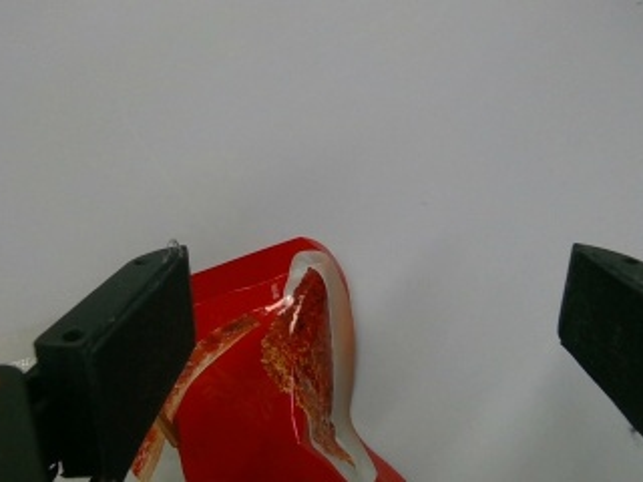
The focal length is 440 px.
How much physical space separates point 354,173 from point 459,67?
3.64 inches

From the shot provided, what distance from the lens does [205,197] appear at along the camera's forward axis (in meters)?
0.189

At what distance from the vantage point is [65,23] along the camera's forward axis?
0.911ft

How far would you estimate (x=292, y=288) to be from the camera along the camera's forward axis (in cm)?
14.0

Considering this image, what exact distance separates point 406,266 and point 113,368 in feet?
0.381

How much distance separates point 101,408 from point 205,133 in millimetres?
168

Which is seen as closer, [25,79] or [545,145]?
[545,145]

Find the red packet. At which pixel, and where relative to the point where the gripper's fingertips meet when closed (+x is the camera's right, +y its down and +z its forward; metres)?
[280,400], offset (-0.022, 0.033, -0.002)

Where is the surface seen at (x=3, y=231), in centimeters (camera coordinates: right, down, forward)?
(-13.5, -0.4, 18.6)

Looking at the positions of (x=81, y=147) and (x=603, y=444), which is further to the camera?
(x=81, y=147)

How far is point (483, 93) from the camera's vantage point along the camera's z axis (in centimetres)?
21.5

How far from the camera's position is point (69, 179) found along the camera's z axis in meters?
0.200

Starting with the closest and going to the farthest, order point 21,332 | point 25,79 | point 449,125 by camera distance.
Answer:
point 21,332
point 449,125
point 25,79

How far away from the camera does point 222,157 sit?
20.1cm

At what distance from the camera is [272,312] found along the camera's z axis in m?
0.132

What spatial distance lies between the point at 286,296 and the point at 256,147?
0.303 feet

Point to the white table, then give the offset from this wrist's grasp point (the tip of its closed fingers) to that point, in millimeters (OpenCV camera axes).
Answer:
[406,121], offset (29, -64, 93)

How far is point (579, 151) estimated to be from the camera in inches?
7.42

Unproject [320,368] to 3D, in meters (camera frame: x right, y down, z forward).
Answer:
(0.000, 0.036, 0.124)
